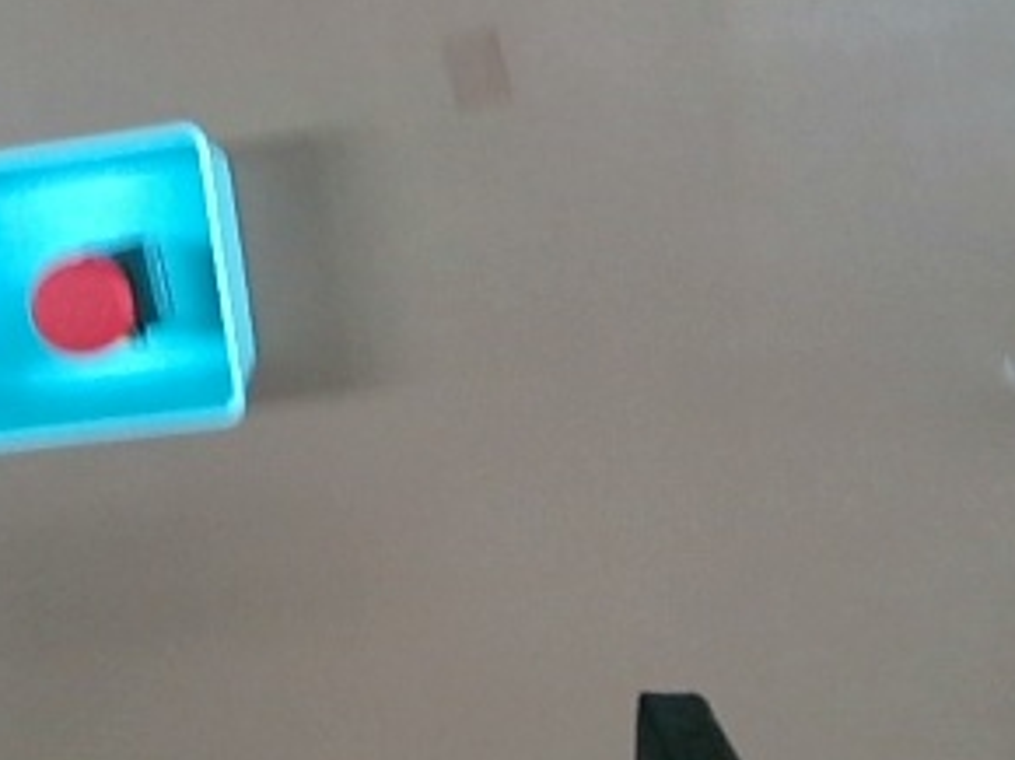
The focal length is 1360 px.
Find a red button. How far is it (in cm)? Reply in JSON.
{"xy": [82, 306], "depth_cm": 51.5}
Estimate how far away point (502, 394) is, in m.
0.57
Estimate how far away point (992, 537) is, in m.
0.55
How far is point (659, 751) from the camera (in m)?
0.14
